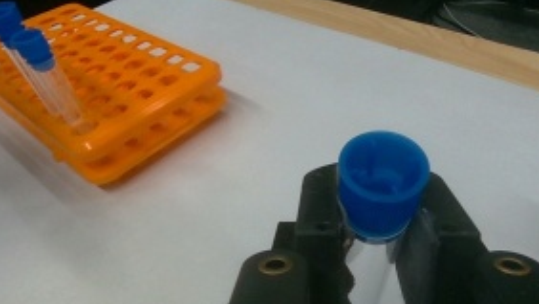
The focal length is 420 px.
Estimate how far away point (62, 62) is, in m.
0.345
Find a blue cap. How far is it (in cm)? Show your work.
Location: (383, 165)
Opposite edges: (384, 132), (384, 239)
Apparent size = 239 − 132 = 107 px
Actual size ≈ 2.3 cm
Depth = focal length × actual size ÷ apparent size = 420 × 2.3 ÷ 107 = 9.0 cm
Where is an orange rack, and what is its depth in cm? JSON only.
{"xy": [150, 94], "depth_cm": 30.6}
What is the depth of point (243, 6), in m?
0.505
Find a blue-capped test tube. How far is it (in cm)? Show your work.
Location: (50, 85)
Opposite edges: (23, 31), (76, 131)
Apparent size = √((76 − 23)² + (131 − 31)²) = 113 px
Actual size ≈ 6.5 cm
Depth = focal length × actual size ÷ apparent size = 420 × 6.5 ÷ 113 = 24.2 cm
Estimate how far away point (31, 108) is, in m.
0.301
